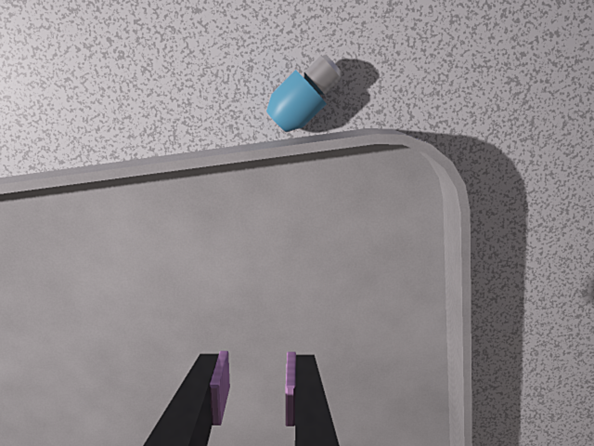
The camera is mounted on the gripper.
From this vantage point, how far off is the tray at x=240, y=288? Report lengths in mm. 230 mm
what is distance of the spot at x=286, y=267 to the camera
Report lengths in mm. 226 mm
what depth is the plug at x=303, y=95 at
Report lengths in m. 0.182 m
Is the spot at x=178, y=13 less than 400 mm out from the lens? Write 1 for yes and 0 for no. 1
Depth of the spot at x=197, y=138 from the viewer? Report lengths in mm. 209 mm
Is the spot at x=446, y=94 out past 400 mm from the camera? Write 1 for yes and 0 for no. 0
